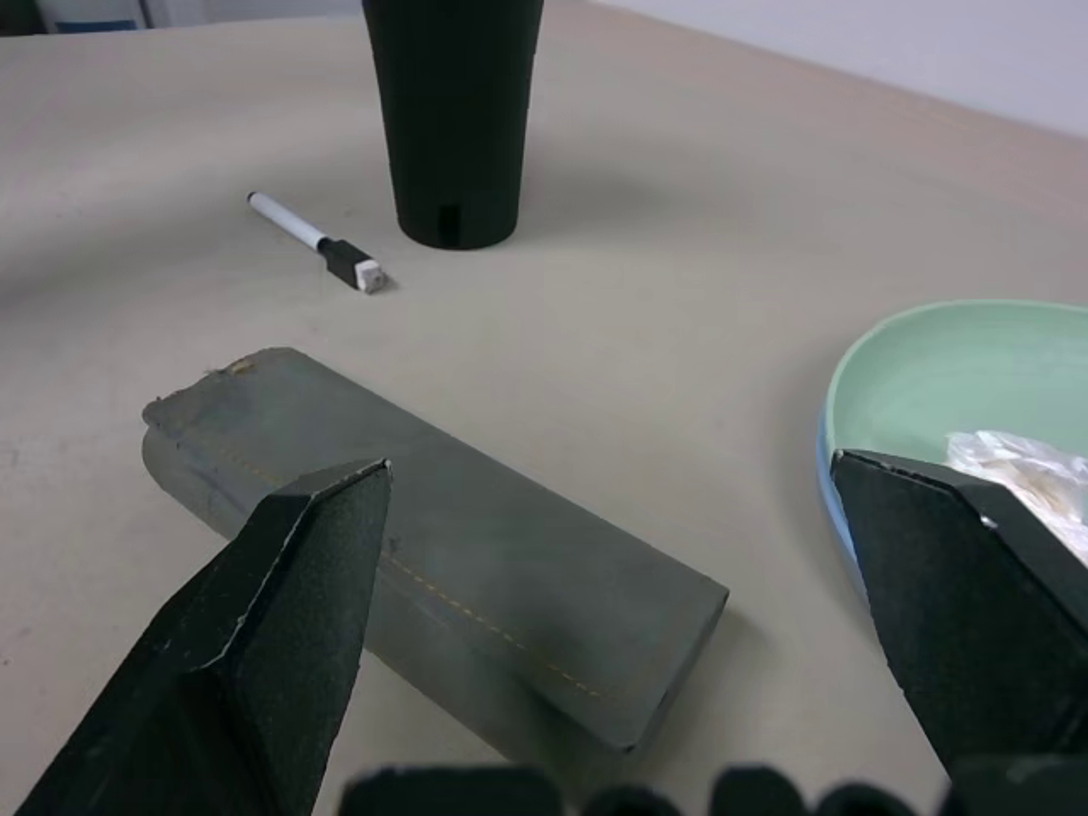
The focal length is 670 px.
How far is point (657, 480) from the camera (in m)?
0.207
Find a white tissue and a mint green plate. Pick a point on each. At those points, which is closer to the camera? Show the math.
White tissue: pixel (1044, 476), depth ≈ 20.0 cm
Mint green plate: pixel (942, 369), depth ≈ 23.5 cm
Compare the depths: 20.0 < 23.5
Answer: white tissue
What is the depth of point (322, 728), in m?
0.078
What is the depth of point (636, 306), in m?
0.284
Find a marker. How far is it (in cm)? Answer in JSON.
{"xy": [345, 259], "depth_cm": 28.5}
